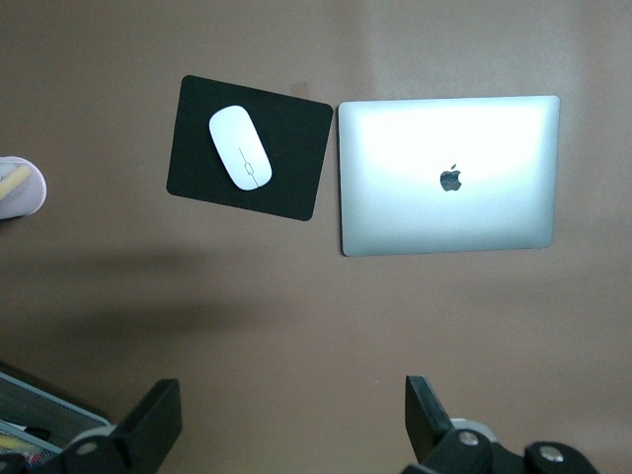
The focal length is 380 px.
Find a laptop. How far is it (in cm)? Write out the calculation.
Pixel: (444, 175)
Opposite edges: (341, 179), (555, 172)
Size in pixels = sqrt((555 - 341)**2 + (179 - 172)**2) = 214 px
Real size ~ 30.1 cm
Depth = focal length * real size / size in pixels = 380 * 30.1 / 214 = 53.4 cm
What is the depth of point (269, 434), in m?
0.596
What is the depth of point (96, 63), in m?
0.502
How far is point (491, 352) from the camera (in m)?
0.580
